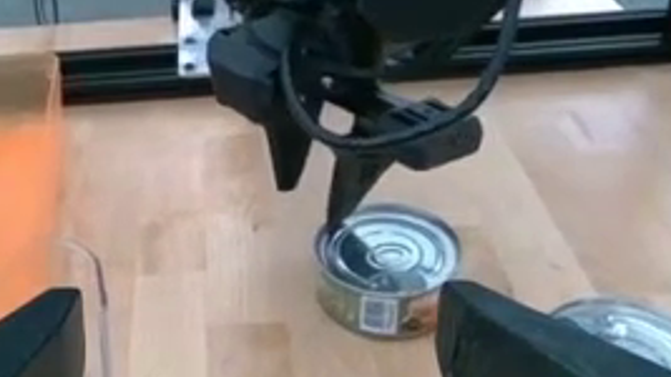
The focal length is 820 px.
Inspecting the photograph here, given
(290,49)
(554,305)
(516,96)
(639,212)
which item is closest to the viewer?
(290,49)

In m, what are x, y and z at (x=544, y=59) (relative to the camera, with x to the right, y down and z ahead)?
(0.176, -0.113, 0.752)

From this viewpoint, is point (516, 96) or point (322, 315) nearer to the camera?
point (322, 315)

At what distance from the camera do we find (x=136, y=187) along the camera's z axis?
0.600 metres

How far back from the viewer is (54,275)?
1.700 ft

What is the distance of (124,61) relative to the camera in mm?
732

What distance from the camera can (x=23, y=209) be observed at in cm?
57.4

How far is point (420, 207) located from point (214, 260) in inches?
5.98

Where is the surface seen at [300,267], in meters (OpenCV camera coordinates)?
(-0.025, 0.051, 0.535)

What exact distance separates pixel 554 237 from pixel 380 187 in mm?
121

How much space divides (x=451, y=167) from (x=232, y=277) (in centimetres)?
19.8

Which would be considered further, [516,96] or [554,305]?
[516,96]

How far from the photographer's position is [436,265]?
497mm

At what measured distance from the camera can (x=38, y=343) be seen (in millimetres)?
82

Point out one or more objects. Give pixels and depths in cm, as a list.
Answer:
- can (393, 267): 49.2 cm

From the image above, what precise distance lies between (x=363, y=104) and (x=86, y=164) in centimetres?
26.1

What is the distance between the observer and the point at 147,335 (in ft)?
1.575

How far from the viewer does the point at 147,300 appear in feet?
1.654
